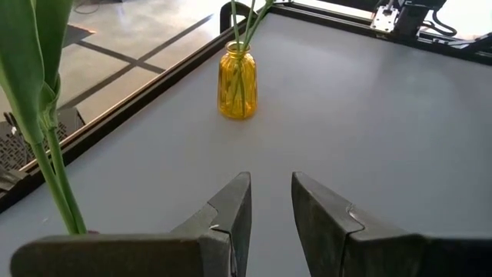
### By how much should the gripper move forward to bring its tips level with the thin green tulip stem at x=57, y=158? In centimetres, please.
2.0 cm

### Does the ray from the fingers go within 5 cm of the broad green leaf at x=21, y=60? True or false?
False

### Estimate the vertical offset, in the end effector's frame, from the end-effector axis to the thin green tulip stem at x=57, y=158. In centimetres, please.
Up: 0.4 cm

